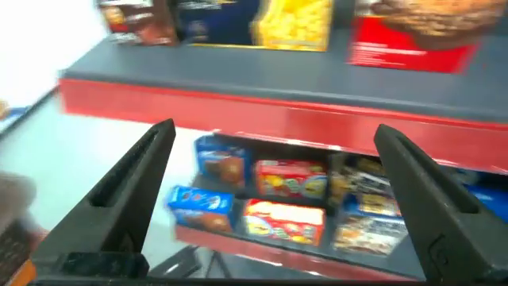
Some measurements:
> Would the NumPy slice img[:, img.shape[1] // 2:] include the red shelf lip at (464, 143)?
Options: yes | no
yes
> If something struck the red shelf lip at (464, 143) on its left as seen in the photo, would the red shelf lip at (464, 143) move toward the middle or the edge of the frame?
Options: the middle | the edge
the edge
